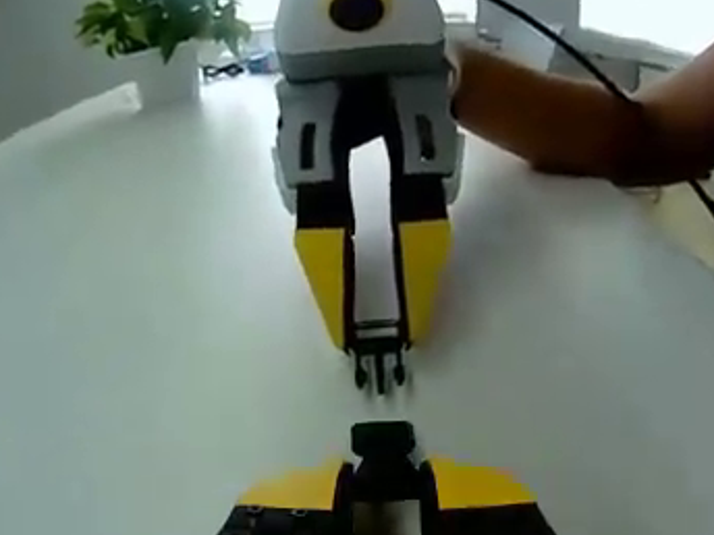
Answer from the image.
The surface at (13, 363) lies at roughly 183 millimetres from the camera.
The camera sees the potted green plant at (169, 7) at a depth of 676 millimetres.
Between the surface at (696, 430) and the white table at (3, 359), the one more in the foreground is the surface at (696, 430).
Between the surface at (586, 421) and the surface at (299, 285), the one that comes first in depth is the surface at (586, 421).
When the surface at (696, 432) and the surface at (260, 52) are compared by camera distance, the farther is the surface at (260, 52).
